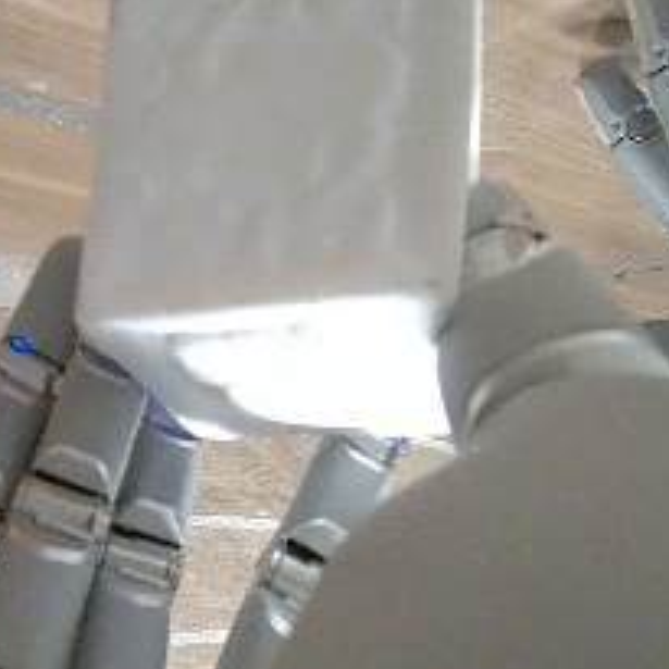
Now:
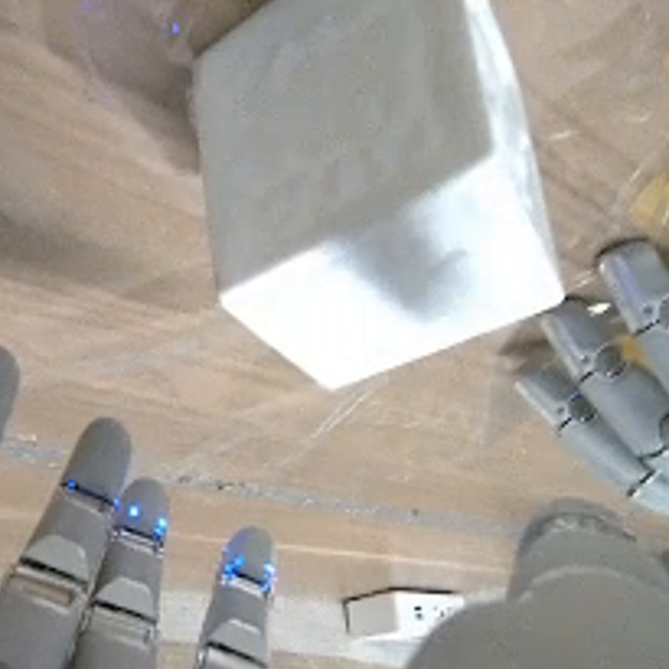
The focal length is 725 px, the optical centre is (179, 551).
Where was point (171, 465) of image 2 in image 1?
hidden
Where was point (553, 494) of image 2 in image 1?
[631, 223]
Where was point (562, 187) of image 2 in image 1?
out of view
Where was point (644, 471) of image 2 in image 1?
out of view
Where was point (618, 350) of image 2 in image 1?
out of view
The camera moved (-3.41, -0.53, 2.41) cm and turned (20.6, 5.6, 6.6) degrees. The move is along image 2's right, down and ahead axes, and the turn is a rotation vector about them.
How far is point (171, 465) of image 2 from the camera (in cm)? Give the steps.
In image 1: hidden, so can't triangulate
Depth ≈ 37.3 cm
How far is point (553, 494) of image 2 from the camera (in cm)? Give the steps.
In image 1: (631, 223)
Lens distortion: small, but non-square pixels can throw off triangulation
Depth ≈ 49.2 cm
